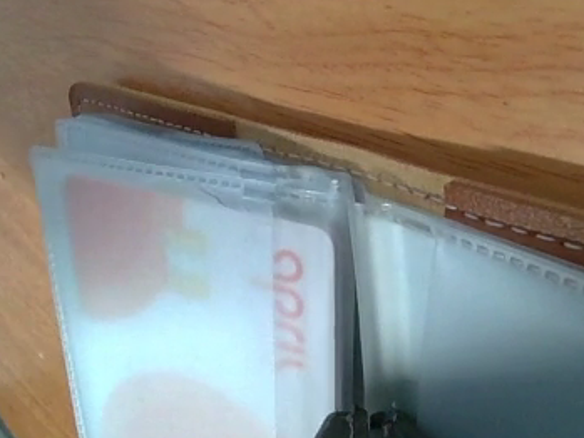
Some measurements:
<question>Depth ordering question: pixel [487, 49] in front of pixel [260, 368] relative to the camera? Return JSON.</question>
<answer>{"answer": true}</answer>
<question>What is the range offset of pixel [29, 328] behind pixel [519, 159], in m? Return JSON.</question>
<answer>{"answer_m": 0.168}</answer>
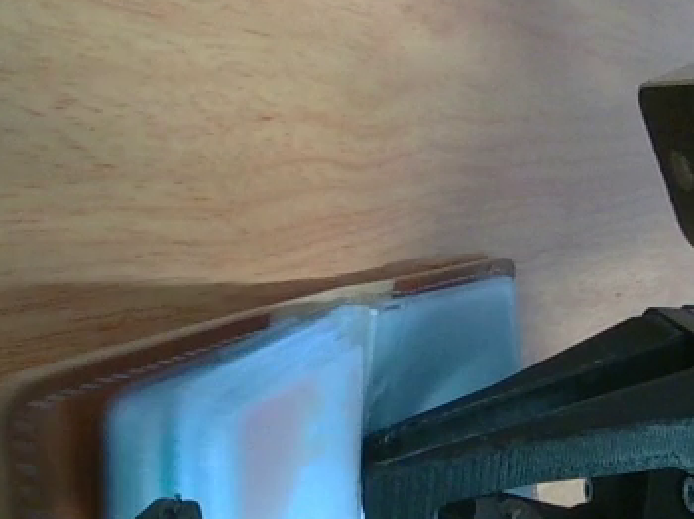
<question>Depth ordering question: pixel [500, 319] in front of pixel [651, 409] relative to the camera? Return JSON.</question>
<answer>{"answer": false}</answer>
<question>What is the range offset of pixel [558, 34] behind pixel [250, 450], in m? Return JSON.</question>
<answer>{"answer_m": 0.118}</answer>
